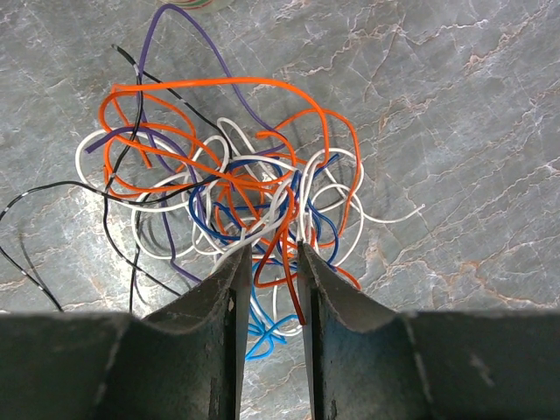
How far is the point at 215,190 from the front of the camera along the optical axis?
0.649 feet

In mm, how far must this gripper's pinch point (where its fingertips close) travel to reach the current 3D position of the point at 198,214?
69

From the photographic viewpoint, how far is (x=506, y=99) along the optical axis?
0.714 ft

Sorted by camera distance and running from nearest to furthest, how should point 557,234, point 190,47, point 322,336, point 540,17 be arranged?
point 322,336
point 190,47
point 540,17
point 557,234

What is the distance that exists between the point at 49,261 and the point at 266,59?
16.7 cm

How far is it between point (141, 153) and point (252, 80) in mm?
73

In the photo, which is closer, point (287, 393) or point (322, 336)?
point (322, 336)

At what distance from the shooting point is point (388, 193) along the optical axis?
0.711 feet

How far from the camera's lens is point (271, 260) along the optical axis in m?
0.20

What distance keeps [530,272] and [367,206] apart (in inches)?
5.49

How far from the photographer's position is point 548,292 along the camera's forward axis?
252mm

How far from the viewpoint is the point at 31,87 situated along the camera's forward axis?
174mm

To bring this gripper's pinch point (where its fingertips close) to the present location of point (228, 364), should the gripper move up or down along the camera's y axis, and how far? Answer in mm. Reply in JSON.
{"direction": "down", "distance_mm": 19}

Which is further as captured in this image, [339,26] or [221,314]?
[339,26]

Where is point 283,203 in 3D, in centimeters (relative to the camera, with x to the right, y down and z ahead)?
(0.3, -0.4, 19.0)

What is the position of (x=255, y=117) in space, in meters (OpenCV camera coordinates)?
(-0.013, -0.053, 0.194)

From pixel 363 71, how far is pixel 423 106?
0.146 ft

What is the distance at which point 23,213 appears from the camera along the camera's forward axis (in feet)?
0.61

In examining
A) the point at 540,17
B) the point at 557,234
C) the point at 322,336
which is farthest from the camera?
the point at 557,234

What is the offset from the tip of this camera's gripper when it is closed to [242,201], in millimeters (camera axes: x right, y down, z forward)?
(-19, -23, 53)

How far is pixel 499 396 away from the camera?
0.097 ft

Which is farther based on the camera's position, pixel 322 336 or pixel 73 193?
pixel 73 193

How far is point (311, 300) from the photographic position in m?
0.09

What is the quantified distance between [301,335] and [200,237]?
9.3cm

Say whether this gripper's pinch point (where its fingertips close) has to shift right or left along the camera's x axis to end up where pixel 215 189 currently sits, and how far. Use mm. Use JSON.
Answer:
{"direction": "left", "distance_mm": 34}

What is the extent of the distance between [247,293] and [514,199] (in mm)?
205

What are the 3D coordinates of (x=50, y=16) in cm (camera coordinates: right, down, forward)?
(-11.4, -9.7, 17.0)
